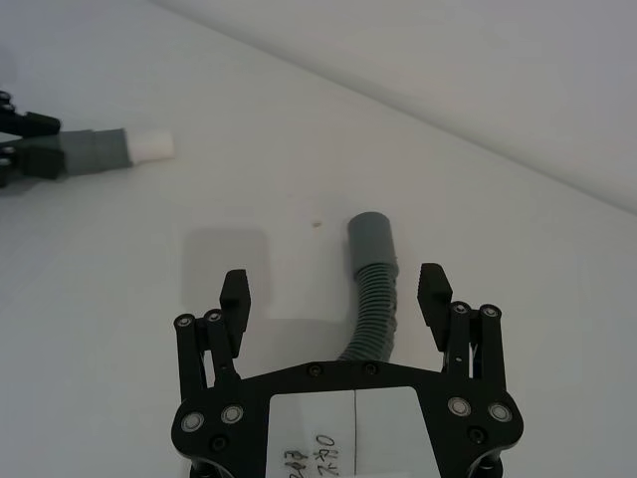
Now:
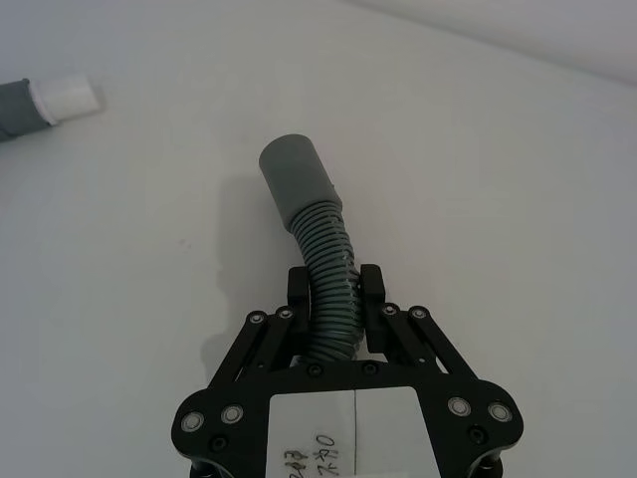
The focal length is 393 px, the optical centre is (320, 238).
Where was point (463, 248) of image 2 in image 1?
hidden
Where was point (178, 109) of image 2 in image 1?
[236, 165]
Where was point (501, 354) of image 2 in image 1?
hidden
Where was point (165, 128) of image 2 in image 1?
[225, 180]
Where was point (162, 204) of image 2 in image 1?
[220, 241]
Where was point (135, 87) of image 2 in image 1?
[202, 142]
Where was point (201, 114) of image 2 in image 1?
[254, 172]
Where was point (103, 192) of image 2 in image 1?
[172, 225]
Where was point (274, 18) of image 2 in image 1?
[315, 102]
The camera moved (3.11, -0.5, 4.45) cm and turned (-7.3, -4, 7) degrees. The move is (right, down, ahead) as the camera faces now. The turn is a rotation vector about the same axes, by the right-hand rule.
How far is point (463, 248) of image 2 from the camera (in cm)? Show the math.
Same point in image 1: hidden, so can't triangulate
Estimated depth ~ 18.3 cm
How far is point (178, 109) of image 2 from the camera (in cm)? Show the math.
Same point in image 1: (236, 165)
Lens distortion: small
With the camera's turn undone = (236, 165) rotated by (7.3, 4, -7) degrees = (251, 123)
Disparity in x = 251 - 178 = 73 px
Pixels from centre = 251 - 320 = -69 px
Depth = (focal length * move right - pixels from centre * move ahead) / disparity = (393 * 3.11 - (-69) * 4.45) / 73 = (1222.23 - (-307.05)) / 73 = 1529.28 / 73 = 20.9 cm
